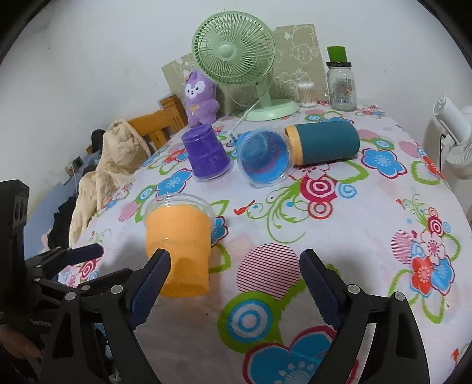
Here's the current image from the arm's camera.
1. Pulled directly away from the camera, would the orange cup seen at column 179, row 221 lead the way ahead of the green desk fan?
no
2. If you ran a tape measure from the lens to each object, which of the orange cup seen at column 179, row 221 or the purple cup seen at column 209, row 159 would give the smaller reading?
the orange cup
